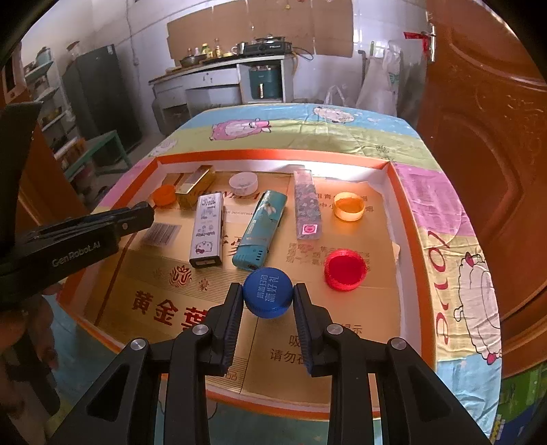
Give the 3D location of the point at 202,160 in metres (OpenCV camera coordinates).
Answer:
(-0.085, -0.093, 0.245)

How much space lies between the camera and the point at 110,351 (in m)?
0.12

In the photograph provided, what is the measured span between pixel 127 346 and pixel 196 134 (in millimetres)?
408

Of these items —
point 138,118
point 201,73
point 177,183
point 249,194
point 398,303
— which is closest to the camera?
point 398,303

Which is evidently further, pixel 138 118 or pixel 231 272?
pixel 138 118

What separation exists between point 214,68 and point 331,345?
5.754 ft

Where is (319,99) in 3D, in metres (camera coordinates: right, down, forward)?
(0.451, -1.217, 1.589)

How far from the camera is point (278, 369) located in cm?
11.4

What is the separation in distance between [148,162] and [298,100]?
66.28 inches

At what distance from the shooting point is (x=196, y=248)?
6.27 inches

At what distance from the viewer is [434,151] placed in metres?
0.57

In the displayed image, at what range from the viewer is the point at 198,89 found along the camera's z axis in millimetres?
1455

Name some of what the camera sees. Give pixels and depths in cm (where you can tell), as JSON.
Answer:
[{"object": "white cartoon-printed lighter", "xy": [207, 229], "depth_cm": 17.1}, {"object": "blue cap", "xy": [268, 292], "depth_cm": 11.6}, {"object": "clear speckled lighter", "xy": [306, 204]}, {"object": "teal lighter", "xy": [259, 229], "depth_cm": 16.7}, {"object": "red ribbed cap", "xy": [345, 268], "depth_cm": 14.3}, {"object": "yellow-orange cap", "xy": [348, 205], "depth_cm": 18.6}]

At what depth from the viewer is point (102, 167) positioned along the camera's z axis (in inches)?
71.03

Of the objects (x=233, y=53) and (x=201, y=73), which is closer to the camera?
(x=201, y=73)

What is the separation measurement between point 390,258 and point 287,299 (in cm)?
10.0

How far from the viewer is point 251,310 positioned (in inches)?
4.56

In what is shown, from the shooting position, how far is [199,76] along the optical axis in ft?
4.01
